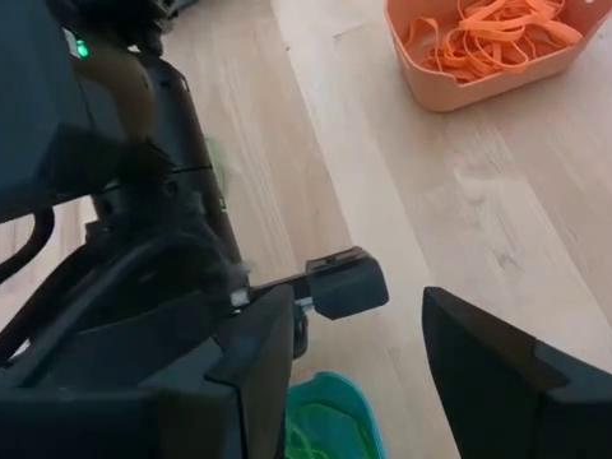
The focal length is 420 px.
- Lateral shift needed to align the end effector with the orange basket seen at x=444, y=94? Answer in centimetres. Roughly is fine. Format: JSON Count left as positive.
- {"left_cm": -8}
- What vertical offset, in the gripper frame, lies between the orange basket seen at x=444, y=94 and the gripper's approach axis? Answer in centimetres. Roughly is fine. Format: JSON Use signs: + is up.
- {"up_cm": 4}
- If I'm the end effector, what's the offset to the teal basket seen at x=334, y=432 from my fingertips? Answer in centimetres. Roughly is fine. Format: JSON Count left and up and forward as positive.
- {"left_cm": 0, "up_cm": -16, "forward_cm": 11}
